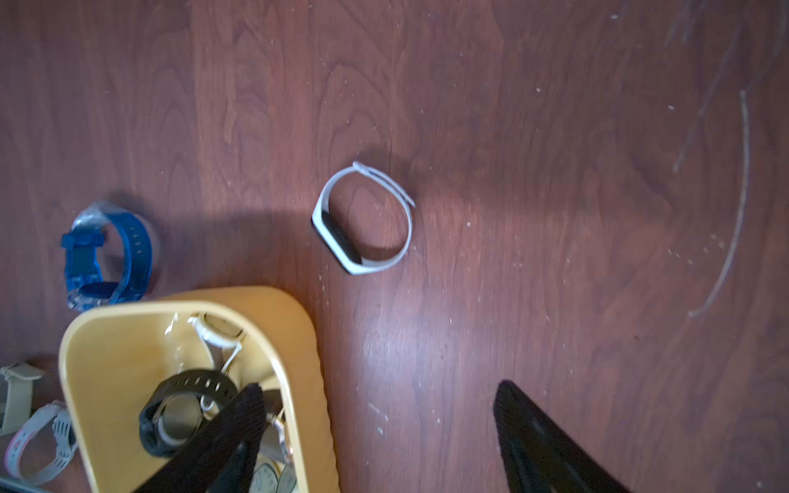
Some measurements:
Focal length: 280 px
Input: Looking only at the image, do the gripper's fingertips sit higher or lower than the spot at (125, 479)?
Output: higher
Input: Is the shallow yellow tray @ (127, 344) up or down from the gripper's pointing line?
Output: down
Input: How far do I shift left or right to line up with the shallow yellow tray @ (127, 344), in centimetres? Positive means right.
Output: -19.7
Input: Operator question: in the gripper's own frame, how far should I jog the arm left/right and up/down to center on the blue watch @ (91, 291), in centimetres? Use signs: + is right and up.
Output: -22.8, -4.1
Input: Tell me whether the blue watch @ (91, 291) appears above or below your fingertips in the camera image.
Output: above
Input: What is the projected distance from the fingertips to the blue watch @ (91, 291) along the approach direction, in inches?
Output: 4.5
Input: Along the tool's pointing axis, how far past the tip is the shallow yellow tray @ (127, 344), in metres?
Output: 0.094
